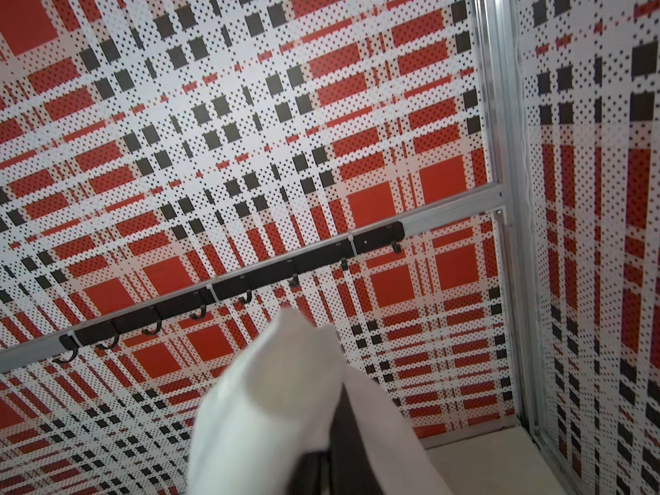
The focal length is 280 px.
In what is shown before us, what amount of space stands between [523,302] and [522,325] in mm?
46

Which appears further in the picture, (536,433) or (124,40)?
(536,433)

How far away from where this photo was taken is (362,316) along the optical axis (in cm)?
52.5

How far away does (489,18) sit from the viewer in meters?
0.340

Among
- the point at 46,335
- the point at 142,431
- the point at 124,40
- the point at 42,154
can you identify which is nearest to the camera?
the point at 124,40

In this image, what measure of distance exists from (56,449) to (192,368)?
1.274 ft

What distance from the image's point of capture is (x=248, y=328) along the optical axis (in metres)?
0.530

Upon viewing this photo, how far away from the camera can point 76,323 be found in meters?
0.504

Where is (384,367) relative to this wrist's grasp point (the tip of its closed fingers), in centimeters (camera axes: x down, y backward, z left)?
(18.2, -47.9, -11.3)

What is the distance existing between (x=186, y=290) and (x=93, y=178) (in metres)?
0.208

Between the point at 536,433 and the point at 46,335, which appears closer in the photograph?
the point at 46,335

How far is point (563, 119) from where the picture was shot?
0.313 metres

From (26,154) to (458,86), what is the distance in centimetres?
62.7

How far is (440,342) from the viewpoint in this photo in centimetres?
54.8

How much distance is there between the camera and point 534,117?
0.357m

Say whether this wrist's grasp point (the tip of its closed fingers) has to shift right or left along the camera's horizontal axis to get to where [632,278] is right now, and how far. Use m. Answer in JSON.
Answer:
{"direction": "right", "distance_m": 0.313}

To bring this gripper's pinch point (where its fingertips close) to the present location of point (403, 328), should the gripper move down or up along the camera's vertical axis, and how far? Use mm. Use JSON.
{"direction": "down", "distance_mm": 96}

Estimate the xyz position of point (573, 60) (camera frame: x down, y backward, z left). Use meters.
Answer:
(-0.179, -0.281, -0.248)

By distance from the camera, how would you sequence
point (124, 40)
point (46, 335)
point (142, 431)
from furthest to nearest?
point (142, 431) → point (46, 335) → point (124, 40)

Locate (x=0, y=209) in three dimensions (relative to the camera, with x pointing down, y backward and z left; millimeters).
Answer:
(-55, -425, 511)

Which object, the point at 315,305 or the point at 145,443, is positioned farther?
the point at 145,443

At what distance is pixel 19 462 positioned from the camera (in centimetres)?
62.7

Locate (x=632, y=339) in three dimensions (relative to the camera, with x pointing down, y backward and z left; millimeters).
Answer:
(95, -310, -334)

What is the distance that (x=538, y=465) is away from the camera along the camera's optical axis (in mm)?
491

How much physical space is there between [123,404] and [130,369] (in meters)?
0.097

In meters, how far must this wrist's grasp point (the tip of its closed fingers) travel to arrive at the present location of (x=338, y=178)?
0.360

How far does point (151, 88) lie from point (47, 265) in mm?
337
